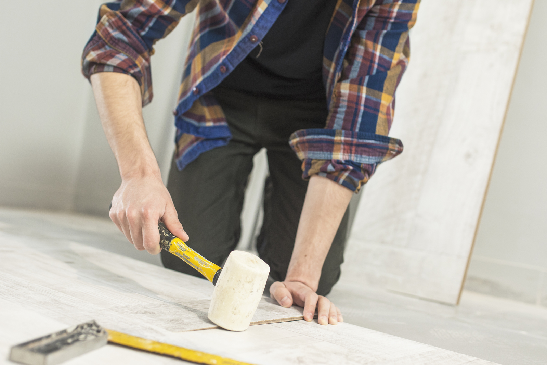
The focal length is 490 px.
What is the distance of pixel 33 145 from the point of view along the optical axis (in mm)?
2600

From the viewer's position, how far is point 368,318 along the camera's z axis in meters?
1.30

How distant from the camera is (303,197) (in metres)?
1.65

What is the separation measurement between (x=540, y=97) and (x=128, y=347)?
229 cm

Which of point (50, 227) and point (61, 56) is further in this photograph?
point (61, 56)

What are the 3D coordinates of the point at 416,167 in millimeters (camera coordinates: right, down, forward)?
(632, -64, 2178)

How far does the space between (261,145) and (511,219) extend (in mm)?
1371

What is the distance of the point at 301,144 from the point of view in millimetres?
1368

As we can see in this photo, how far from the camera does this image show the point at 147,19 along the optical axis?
1.24m

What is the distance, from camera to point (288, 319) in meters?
1.02

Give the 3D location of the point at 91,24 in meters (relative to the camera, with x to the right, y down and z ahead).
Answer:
(-1.00, -0.87, 2.71)

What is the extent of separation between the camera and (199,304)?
3.33ft

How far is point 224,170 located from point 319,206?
1.64 ft

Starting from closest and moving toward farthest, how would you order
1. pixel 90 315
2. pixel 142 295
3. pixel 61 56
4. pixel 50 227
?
pixel 90 315
pixel 142 295
pixel 50 227
pixel 61 56

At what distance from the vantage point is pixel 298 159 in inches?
65.1

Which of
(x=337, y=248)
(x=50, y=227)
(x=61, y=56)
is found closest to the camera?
(x=337, y=248)

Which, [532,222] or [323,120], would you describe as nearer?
[323,120]

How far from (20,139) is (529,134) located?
252 cm

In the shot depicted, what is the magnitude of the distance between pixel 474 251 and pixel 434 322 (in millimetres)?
1094

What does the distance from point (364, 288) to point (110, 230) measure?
125 centimetres

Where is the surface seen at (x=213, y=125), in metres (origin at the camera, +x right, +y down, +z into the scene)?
(-0.19, -0.19, 1.61)

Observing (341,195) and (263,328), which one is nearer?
(263,328)

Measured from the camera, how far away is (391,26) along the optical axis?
4.54 ft
